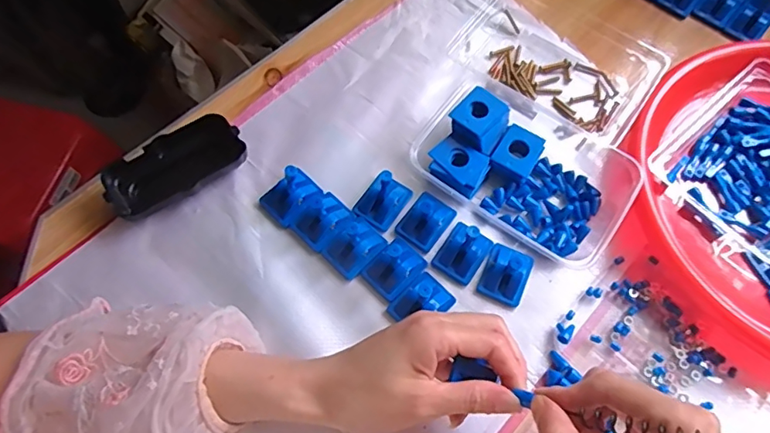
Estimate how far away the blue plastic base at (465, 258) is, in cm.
41.1
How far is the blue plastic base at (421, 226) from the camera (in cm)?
42.1
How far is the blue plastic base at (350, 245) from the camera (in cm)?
41.0
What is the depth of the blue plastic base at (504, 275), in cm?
40.6
